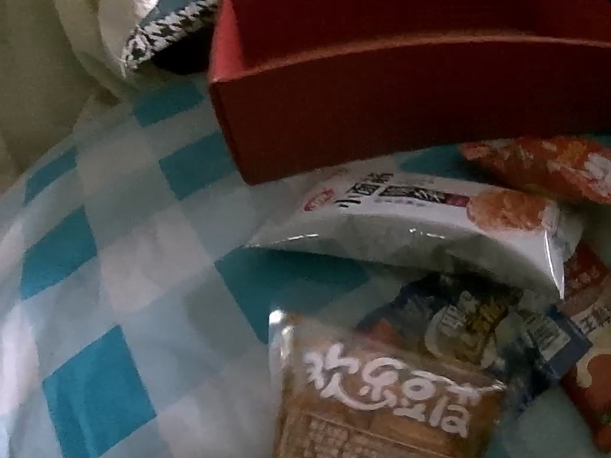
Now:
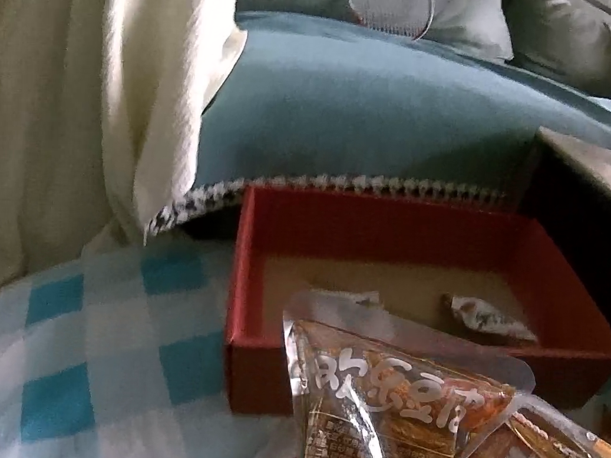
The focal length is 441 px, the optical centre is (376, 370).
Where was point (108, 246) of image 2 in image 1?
[97, 112]
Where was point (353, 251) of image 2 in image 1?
[357, 29]
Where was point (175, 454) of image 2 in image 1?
[187, 241]
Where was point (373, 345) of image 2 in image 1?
moved
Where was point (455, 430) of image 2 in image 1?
moved
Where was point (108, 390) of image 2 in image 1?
[109, 214]
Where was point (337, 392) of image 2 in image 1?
moved
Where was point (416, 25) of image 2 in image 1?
out of view
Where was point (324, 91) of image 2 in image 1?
out of view
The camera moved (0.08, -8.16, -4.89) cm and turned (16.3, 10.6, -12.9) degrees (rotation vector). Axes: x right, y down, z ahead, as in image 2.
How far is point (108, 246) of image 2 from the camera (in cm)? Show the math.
Same point in image 1: (97, 112)
Lens distortion: too large to triangulate
Depth by eye ≈ 33.0 cm
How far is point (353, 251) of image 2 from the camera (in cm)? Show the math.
Same point in image 1: (357, 29)
Lens distortion: too large to triangulate
Depth by eye ≈ 38.9 cm
